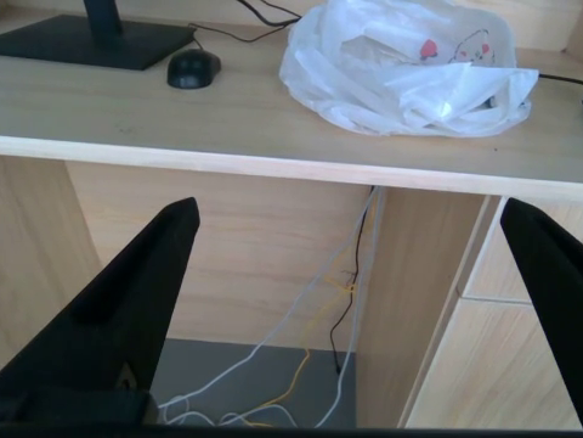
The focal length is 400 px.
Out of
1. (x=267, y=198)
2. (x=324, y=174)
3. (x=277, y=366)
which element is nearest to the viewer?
(x=324, y=174)

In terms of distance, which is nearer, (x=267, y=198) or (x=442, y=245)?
(x=442, y=245)

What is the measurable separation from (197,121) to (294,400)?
3.232 ft

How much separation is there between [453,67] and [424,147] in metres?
0.093

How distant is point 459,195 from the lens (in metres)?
0.430

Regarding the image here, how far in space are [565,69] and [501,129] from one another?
0.361 m

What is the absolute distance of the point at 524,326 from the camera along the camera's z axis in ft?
1.439

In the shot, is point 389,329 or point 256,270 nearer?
point 389,329

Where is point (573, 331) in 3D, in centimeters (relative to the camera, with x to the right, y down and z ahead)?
(6.7, 2.7, 8.9)

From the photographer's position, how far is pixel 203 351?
50.64 inches

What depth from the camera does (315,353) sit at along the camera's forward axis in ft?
4.096

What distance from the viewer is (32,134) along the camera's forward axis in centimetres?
36.9

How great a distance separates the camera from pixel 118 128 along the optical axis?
15.13 inches

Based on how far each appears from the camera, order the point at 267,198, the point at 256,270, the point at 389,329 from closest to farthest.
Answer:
the point at 389,329 → the point at 267,198 → the point at 256,270

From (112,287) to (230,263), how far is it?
1025 millimetres

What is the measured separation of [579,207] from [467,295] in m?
0.141

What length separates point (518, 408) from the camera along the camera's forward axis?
21.08 inches

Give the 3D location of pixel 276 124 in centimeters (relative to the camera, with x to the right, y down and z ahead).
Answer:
(-1.4, -9.3, 40.1)

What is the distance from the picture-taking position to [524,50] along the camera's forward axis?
2.326ft

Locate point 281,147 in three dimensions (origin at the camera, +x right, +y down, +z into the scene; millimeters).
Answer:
(-8, -63, 359)

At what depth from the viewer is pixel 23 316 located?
3.001 ft

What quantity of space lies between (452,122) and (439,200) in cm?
17.4

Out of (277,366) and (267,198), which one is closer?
(267,198)
